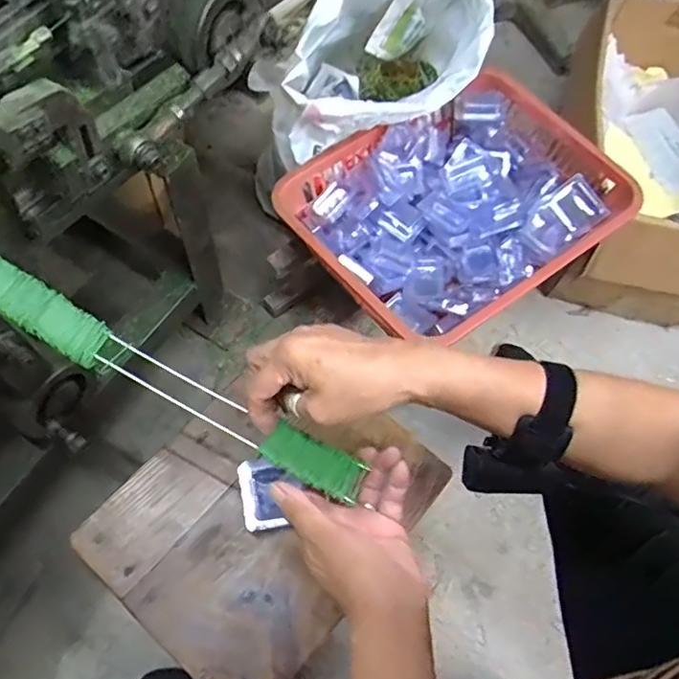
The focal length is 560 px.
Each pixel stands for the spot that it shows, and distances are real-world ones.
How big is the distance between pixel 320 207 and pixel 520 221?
1.107 ft

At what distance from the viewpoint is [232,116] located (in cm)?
148.5

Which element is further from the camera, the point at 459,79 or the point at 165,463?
the point at 459,79

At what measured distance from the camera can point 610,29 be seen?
1.421 meters

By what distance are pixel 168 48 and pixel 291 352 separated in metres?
0.509

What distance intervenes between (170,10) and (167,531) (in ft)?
1.932

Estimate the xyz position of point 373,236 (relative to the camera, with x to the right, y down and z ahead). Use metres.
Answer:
(0.058, -0.176, 0.970)

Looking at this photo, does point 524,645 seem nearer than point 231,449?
No

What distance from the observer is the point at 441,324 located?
939mm

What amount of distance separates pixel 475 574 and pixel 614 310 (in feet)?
2.160

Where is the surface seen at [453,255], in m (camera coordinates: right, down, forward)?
(0.194, -0.143, 0.978)

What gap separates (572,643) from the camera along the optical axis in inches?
24.27

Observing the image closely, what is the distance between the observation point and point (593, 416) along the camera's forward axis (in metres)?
0.378

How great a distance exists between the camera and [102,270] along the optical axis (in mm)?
1192

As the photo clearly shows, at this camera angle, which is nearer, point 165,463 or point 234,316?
point 165,463

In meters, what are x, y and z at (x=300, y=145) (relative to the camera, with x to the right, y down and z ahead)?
(-0.064, -0.310, 0.909)

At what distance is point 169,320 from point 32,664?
637 mm

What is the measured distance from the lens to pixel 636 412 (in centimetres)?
37.7

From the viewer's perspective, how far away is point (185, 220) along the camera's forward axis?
86.7cm

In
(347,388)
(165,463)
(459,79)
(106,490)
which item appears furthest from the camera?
(106,490)

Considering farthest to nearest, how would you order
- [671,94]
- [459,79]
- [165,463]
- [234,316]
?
[671,94] → [234,316] → [459,79] → [165,463]

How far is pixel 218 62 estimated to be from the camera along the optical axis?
2.272 ft

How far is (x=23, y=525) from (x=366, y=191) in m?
0.808
